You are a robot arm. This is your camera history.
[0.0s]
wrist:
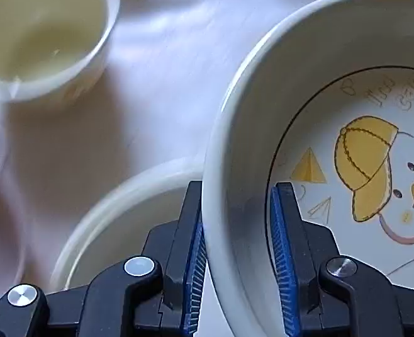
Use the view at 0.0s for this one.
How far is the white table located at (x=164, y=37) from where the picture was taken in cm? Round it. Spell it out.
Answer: twenty-eight centimetres
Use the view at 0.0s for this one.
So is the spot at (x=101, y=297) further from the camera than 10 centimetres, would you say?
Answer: no
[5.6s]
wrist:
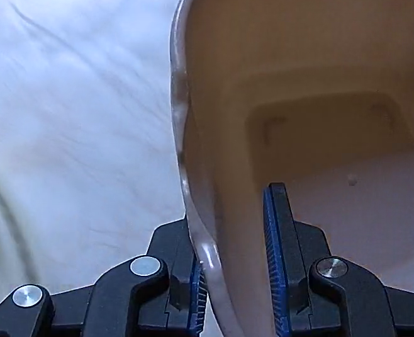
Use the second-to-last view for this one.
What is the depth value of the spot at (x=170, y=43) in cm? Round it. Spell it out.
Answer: twenty-eight centimetres
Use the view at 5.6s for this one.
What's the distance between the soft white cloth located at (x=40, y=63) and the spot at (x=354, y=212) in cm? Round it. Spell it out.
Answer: eighteen centimetres
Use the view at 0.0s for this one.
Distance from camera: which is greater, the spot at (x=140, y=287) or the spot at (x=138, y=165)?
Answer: the spot at (x=138, y=165)
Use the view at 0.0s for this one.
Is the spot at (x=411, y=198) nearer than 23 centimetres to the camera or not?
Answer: yes
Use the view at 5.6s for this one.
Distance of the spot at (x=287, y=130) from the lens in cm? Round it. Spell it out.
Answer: sixteen centimetres
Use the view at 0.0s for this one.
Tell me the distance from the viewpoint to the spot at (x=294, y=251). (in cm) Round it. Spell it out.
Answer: nine centimetres
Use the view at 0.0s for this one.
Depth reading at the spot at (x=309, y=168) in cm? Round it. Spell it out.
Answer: fourteen centimetres
